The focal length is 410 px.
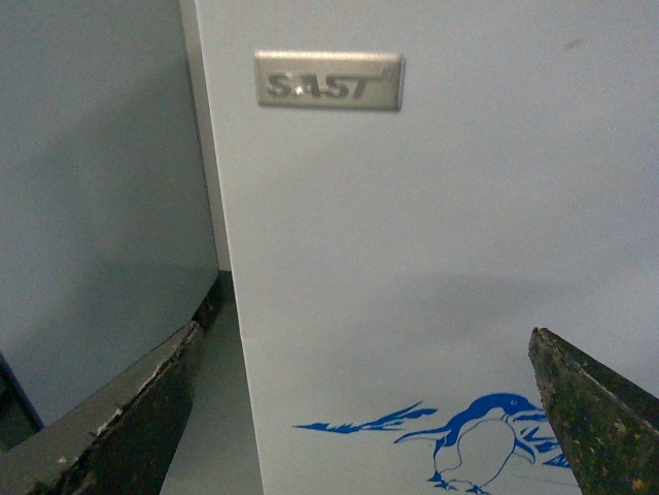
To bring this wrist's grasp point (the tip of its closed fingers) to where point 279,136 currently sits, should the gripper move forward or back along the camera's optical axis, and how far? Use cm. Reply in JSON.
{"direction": "forward", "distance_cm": 10.9}

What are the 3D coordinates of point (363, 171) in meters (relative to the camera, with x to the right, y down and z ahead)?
(0.018, -0.043, 0.216)

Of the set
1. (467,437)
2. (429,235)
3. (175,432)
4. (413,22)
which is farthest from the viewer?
(467,437)

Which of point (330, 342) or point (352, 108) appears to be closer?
point (352, 108)

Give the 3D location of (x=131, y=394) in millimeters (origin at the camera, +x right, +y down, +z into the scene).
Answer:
(-35, 25, 72)

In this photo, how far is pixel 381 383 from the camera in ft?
0.955

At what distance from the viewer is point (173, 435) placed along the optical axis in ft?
0.284

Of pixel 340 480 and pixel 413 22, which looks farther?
pixel 340 480

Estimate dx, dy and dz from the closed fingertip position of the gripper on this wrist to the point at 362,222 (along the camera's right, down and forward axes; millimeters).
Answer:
(10, -39, 131)

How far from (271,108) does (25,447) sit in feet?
0.577

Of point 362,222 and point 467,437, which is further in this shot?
point 467,437

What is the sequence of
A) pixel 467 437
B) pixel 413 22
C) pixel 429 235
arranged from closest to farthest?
pixel 413 22 < pixel 429 235 < pixel 467 437

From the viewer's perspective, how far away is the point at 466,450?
0.304m

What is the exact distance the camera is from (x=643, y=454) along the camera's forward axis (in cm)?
6.9

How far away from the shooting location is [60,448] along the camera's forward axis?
61 millimetres

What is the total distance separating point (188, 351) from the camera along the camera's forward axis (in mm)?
91

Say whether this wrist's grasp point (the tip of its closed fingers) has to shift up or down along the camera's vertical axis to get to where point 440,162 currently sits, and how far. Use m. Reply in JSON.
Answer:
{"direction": "up", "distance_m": 0.068}

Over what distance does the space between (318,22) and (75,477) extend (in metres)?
0.184

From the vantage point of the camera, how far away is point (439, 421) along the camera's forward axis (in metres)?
0.297

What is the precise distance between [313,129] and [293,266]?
85mm

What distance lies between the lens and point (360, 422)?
1.025 feet

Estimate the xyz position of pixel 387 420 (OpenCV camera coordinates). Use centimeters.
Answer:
(4.4, 12.4, 30.6)

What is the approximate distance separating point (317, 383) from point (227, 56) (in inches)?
8.68

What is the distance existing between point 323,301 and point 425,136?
11.9cm

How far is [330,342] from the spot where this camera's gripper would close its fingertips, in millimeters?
184

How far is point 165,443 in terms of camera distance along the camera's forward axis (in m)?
0.083

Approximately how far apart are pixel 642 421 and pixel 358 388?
24.0 cm
